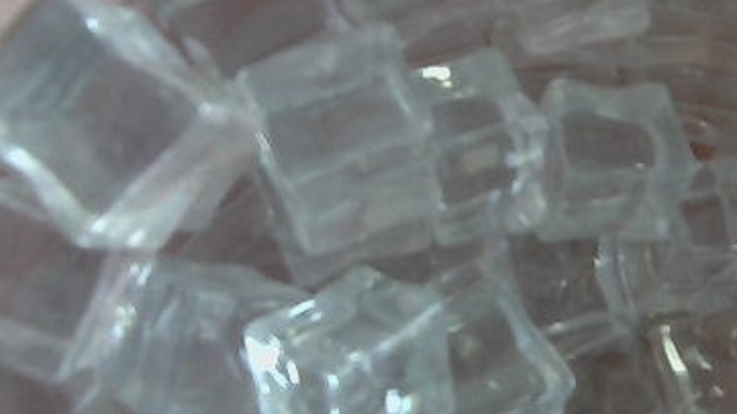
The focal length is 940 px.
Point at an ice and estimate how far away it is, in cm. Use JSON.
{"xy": [86, 102], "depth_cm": 11.7}
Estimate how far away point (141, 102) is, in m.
0.120
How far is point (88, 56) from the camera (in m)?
0.116
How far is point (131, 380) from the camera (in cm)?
13.5
